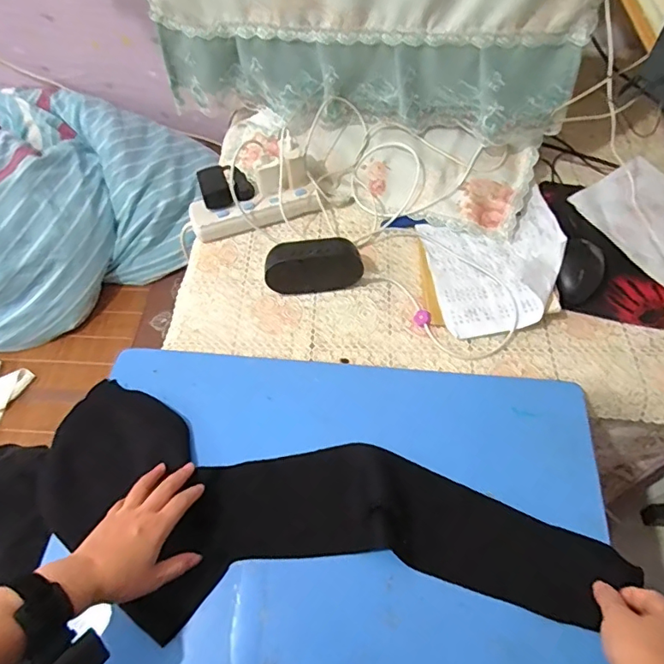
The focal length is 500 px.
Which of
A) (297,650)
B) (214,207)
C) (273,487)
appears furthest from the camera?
(214,207)

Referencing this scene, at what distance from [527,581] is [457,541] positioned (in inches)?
3.02

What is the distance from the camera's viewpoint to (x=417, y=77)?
76.7cm

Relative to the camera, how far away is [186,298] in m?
0.747

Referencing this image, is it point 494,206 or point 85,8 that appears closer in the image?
point 494,206

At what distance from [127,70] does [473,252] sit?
43.21 inches

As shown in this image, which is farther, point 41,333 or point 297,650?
point 41,333

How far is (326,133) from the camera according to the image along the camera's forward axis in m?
0.854

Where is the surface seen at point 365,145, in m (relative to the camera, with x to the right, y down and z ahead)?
(0.057, -0.314, 0.832)

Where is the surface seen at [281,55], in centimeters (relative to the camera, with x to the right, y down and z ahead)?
(-7.8, -43.4, 77.7)

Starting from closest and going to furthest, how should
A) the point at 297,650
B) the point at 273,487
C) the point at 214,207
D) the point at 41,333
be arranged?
the point at 297,650
the point at 273,487
the point at 214,207
the point at 41,333

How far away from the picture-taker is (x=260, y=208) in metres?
0.774

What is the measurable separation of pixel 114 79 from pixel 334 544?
4.347 ft

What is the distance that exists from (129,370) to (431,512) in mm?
415

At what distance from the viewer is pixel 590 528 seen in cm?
52.2

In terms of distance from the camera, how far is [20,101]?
4.073ft

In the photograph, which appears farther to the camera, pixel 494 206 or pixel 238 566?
pixel 494 206

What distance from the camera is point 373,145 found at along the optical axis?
0.833 m

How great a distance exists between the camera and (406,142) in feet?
2.741

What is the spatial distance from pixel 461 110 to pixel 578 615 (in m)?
0.712

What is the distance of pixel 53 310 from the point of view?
1.055m

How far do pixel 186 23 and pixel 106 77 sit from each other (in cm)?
66.6

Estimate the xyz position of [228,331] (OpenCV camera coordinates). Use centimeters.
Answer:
(-14.6, -0.1, 70.3)
